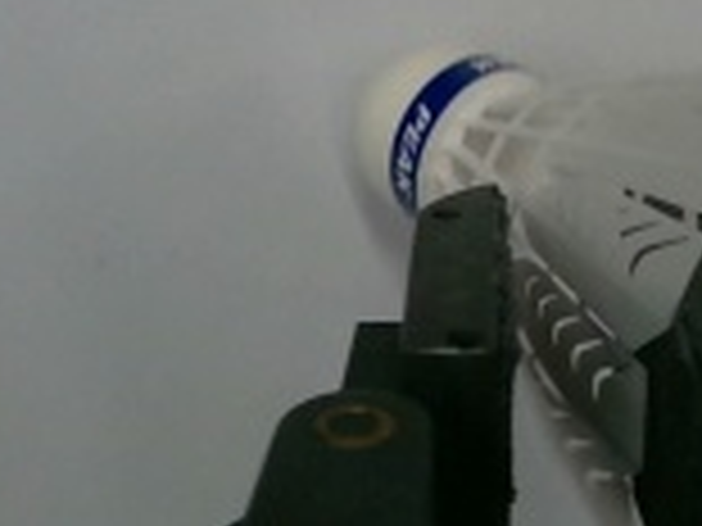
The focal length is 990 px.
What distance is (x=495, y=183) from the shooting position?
0.389 feet

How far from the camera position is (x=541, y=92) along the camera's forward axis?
0.129 meters

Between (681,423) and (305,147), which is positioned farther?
(305,147)

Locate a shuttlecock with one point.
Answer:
[699,147]

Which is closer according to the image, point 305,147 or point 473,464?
point 473,464

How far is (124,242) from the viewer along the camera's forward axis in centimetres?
15.9

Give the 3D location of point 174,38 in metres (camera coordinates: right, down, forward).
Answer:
(-0.028, -0.037, 0.164)

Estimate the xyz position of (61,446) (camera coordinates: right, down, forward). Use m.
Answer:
(-0.042, 0.027, 0.154)

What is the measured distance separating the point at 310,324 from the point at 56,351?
0.039m

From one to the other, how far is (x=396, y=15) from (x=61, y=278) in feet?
0.220

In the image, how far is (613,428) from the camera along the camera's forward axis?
92 millimetres

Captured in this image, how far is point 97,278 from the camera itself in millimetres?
159

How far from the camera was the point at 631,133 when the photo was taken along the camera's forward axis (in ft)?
0.434

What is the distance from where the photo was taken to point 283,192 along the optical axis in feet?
0.515

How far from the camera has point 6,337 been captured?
159 millimetres

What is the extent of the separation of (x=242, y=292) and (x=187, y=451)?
0.025 metres

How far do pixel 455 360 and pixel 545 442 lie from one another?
0.206ft
